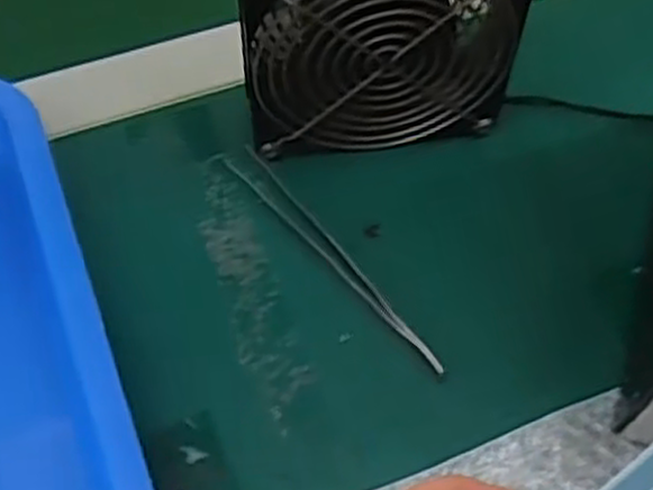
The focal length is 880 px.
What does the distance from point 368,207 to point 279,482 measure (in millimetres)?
136

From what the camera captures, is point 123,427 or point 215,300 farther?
point 215,300

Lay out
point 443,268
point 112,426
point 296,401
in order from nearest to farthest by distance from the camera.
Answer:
1. point 112,426
2. point 296,401
3. point 443,268

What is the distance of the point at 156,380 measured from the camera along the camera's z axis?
0.366 metres

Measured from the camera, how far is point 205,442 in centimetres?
35.3

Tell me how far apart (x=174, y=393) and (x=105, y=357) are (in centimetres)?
4.0

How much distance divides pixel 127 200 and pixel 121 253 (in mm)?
29

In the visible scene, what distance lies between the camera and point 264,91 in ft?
1.255

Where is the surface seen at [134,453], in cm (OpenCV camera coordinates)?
(-6.9, 7.5, 31.6)

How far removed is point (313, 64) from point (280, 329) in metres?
0.114

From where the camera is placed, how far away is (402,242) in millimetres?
406

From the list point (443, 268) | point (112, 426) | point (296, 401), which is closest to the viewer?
point (112, 426)

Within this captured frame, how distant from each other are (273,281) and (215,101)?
10.5 centimetres

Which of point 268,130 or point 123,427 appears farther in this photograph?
point 268,130

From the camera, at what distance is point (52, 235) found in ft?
1.195

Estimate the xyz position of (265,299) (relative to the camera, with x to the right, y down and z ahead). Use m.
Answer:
(-0.027, 0.024, 0.387)

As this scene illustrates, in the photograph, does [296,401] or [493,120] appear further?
[493,120]

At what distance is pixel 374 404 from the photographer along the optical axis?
365 mm

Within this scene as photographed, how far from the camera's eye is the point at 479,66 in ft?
1.301

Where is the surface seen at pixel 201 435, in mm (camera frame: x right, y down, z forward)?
(-50, 76, 355)

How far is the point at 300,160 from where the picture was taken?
425mm

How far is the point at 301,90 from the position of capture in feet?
1.265

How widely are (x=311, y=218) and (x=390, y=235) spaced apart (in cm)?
3.7
